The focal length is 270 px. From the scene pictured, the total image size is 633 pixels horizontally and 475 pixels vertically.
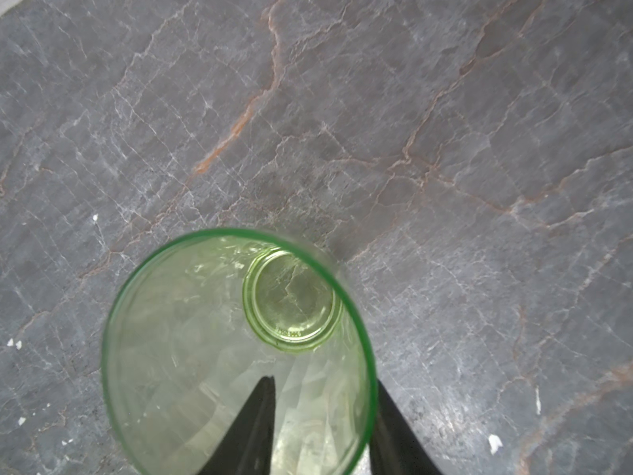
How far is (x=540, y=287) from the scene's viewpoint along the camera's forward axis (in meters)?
0.149

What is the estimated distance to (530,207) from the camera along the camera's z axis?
0.150 m

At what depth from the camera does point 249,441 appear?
0.066m

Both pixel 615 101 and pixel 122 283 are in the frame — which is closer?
pixel 615 101

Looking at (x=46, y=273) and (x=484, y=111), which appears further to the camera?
(x=46, y=273)

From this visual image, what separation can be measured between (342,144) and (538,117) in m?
0.112

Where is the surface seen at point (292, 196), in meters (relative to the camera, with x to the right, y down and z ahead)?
(-0.015, -0.024, 0.169)

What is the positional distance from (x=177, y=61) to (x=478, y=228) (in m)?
0.217

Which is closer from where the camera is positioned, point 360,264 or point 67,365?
point 360,264

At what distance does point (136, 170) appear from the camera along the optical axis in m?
0.185

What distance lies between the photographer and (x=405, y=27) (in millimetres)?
160

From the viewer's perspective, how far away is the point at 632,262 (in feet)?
0.469

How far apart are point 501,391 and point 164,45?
0.294 m

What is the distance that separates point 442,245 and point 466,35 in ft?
0.381

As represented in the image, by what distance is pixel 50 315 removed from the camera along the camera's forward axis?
194 millimetres

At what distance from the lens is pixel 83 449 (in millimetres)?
191

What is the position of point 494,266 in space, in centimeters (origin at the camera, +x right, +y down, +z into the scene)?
(10.3, 1.6, 15.3)

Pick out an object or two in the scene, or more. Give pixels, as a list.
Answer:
- green glass [203, 349]
